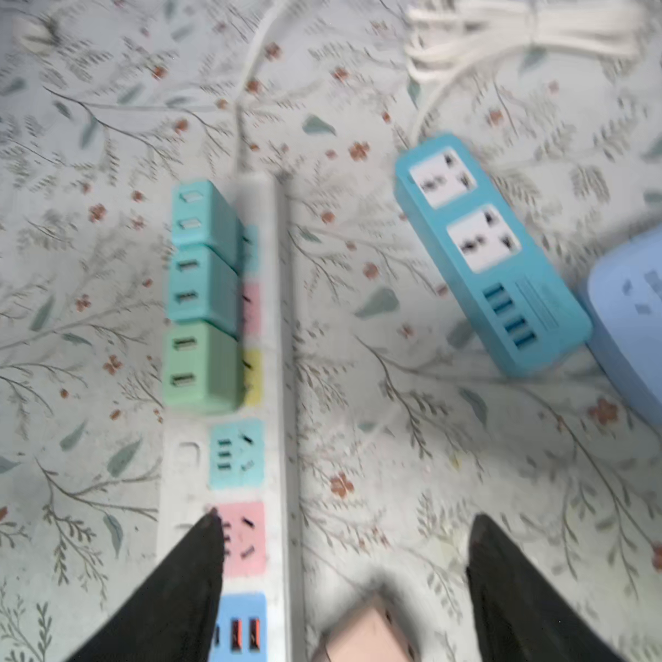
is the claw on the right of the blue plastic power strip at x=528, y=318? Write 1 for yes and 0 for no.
0
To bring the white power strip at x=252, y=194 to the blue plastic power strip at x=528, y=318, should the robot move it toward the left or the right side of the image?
Right
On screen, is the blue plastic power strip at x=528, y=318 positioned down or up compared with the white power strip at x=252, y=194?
Down
